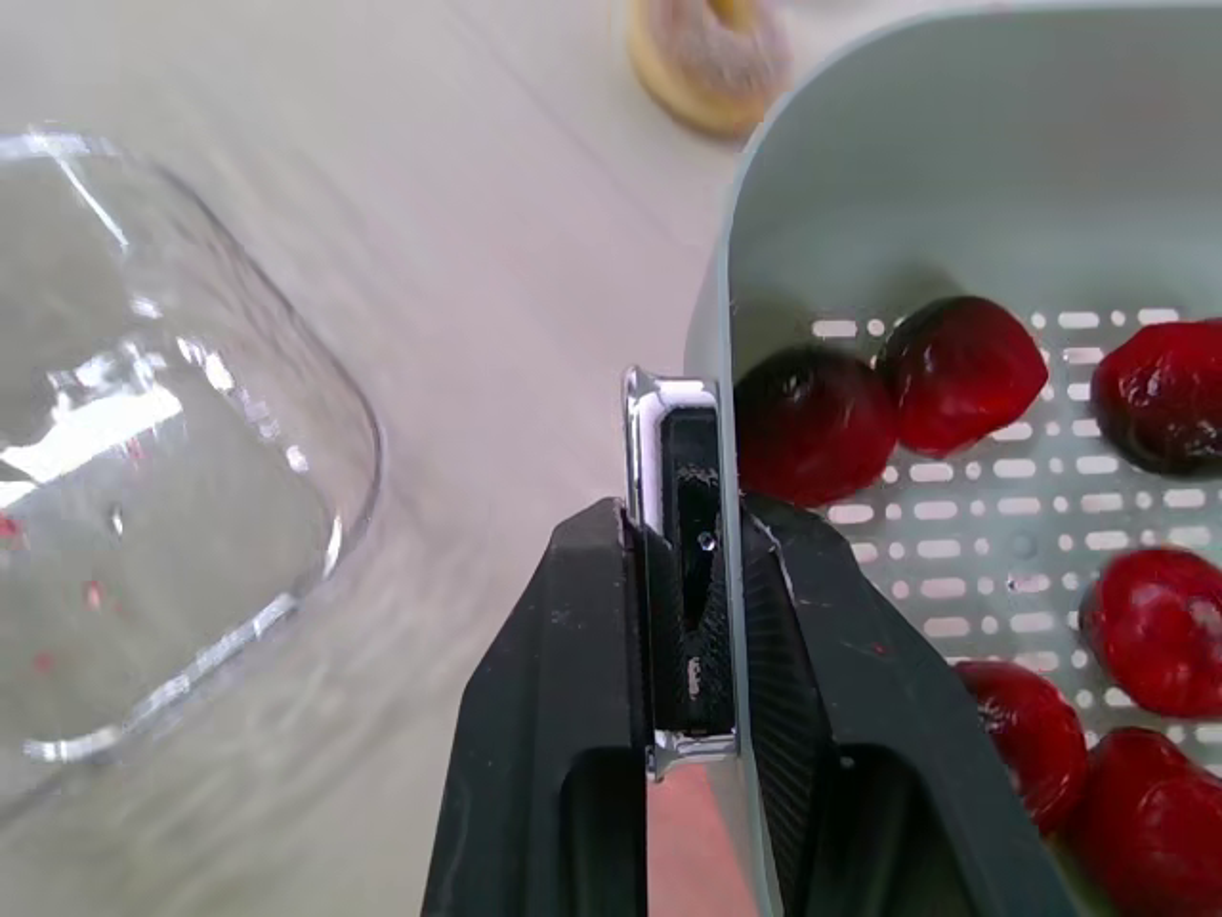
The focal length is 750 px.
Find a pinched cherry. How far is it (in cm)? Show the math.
Position in the image: (961, 367)
Edge pixels: (895, 401), (1027, 336)
Size in pixels = sqrt((1027 - 895)^2 + (401 - 336)^2) = 147 px
Physical size ≈ 2.5 cm
Depth = focal length * physical size / size in pixels = 750 * 2.5 / 147 = 12.8 cm
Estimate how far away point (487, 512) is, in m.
0.269
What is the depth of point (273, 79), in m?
0.315
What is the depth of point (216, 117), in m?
0.301
